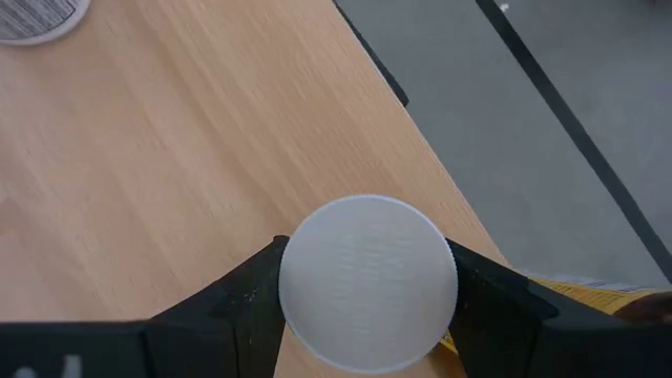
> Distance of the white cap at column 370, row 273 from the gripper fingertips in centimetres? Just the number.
2.3
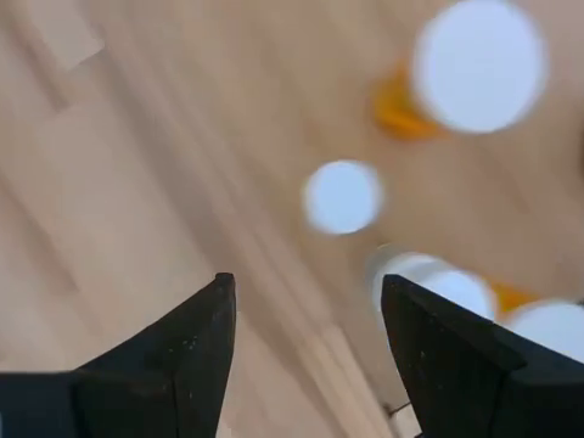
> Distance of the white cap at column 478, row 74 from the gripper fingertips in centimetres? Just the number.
8.9
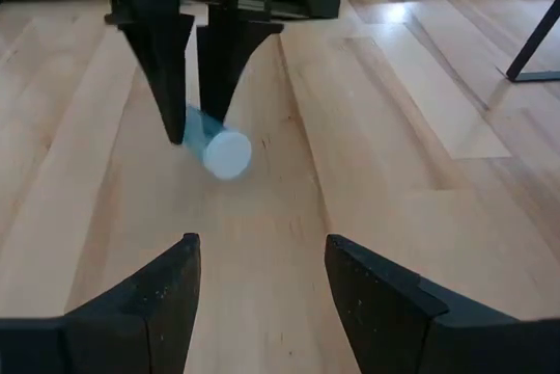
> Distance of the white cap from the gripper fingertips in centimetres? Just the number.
8.1
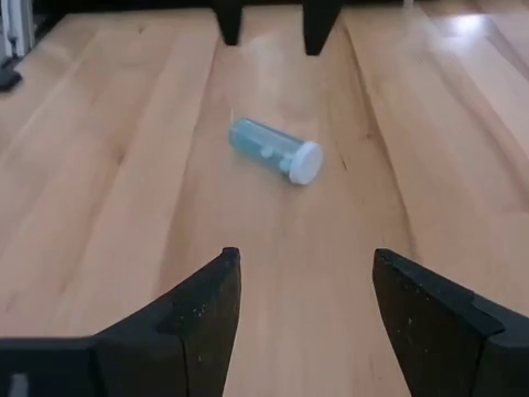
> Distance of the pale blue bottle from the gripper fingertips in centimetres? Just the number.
11.5
